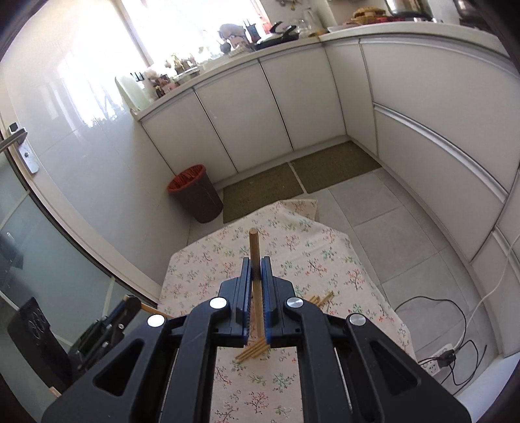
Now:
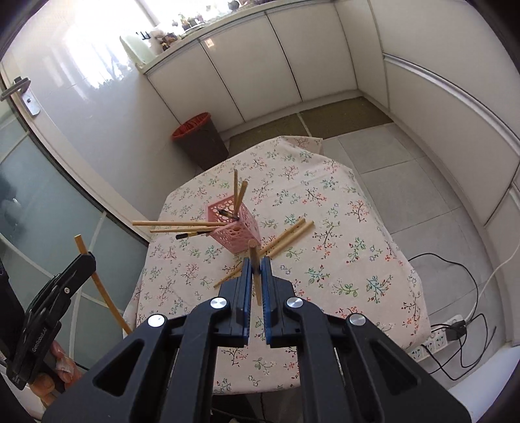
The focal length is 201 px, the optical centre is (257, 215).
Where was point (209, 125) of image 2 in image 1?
[204, 179]
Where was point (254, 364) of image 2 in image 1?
[275, 410]
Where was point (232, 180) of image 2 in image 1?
[236, 249]
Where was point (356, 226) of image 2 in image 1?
[353, 294]
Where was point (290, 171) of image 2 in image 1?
[291, 241]
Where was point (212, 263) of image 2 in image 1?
hidden
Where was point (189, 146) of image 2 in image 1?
[185, 200]
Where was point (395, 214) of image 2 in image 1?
[386, 264]
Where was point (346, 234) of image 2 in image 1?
[345, 302]
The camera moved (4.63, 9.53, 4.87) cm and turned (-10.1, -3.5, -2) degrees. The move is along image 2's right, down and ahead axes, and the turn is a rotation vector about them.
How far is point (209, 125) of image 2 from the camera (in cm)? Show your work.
Same point in image 1: (204, 179)
Lens distortion: too large to triangulate
Estimated depth ≈ 102.1 cm
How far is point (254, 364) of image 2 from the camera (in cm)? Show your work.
Same point in image 1: (275, 410)
Lens distortion: too large to triangulate
Estimated depth ≈ 27.9 cm
